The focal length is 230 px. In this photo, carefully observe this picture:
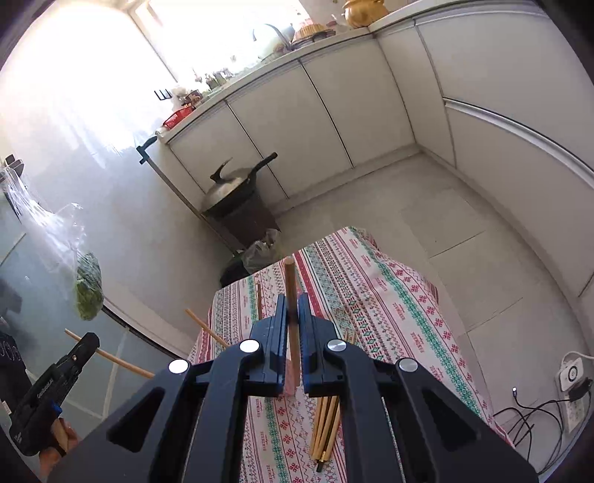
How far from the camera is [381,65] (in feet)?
2.58

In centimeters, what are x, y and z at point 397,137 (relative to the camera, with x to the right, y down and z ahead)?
(56.3, -58.0, 104.0)

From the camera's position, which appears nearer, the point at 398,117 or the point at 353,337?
the point at 353,337

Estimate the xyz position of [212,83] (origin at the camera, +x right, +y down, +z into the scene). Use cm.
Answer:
(-58.1, -116.1, 126.5)

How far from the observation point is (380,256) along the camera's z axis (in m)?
0.49

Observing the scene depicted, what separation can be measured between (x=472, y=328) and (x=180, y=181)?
1.35m

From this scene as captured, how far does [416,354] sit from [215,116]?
1.19 metres

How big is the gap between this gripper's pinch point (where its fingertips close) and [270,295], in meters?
0.43

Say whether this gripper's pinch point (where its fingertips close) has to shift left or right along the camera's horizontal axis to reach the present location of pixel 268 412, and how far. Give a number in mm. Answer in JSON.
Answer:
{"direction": "left", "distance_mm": 46}

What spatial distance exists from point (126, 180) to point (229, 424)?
967mm

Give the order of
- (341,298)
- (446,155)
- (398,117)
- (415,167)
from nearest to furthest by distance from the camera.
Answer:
1. (341,298)
2. (446,155)
3. (398,117)
4. (415,167)

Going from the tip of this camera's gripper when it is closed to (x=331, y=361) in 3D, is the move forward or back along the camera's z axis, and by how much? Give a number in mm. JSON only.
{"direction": "back", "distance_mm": 52}

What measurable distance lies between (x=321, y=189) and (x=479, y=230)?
85.3 cm

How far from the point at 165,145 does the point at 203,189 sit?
34.4 centimetres

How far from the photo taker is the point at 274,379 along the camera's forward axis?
69 mm

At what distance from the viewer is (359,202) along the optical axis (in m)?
1.08

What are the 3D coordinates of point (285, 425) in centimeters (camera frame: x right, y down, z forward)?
(-1.4, 31.1, 30.6)

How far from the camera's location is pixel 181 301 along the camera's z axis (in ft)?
2.59

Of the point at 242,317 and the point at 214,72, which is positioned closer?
the point at 242,317

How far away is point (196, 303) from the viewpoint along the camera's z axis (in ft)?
2.83

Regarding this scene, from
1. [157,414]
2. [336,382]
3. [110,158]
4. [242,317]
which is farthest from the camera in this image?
[110,158]

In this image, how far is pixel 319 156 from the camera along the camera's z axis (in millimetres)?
1123

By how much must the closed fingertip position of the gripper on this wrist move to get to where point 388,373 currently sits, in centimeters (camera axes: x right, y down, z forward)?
(3.5, 1.2, -5.8)

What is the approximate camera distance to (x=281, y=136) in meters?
1.04

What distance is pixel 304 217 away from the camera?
1.23m

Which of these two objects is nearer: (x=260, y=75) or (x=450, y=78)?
(x=450, y=78)

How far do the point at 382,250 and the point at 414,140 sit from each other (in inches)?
28.50
